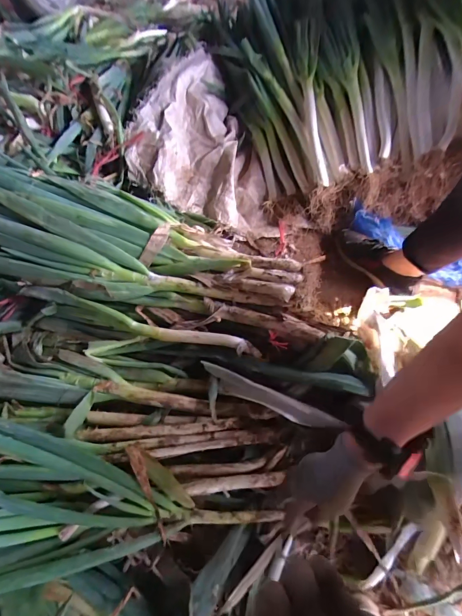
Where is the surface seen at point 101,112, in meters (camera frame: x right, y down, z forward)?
(-0.402, -0.607, 1.008)

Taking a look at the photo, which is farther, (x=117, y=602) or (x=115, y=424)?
(x=115, y=424)

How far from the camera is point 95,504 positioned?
0.484 m

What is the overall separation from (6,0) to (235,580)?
2.175 m

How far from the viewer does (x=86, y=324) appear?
693 mm

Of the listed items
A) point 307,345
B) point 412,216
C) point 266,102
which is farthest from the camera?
point 266,102

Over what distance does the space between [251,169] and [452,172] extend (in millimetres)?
516

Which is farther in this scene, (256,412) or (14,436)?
(256,412)

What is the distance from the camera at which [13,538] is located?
43.9 cm

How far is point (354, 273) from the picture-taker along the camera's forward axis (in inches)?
31.02

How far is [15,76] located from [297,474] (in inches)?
57.47

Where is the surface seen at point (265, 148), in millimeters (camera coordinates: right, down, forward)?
(110, -512, 1044)

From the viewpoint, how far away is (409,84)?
858 millimetres

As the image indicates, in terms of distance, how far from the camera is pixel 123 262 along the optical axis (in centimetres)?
68.1

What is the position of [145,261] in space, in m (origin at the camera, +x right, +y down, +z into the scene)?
(-0.185, -0.099, 0.696)

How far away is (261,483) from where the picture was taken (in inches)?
21.38

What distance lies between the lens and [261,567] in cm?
49.6

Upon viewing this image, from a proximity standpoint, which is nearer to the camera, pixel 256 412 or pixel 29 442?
pixel 29 442

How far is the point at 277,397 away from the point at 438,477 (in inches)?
10.34

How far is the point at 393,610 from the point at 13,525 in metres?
0.567

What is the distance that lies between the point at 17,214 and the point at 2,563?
2.045ft

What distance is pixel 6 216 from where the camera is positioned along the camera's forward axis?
69.1 cm

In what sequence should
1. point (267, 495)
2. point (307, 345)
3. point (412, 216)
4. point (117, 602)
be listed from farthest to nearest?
point (412, 216), point (307, 345), point (267, 495), point (117, 602)
